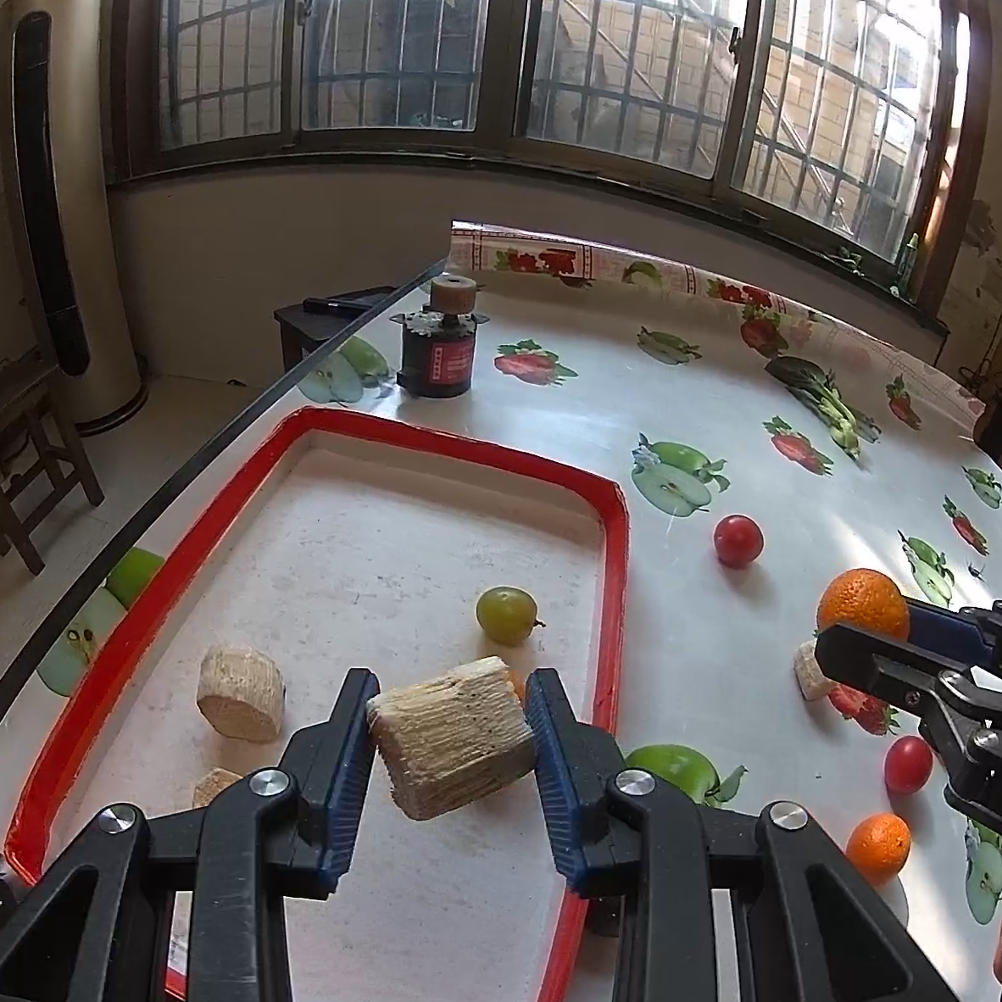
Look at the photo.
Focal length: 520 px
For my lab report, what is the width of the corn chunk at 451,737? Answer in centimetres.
3.1
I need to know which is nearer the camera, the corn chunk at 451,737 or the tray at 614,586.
corn chunk
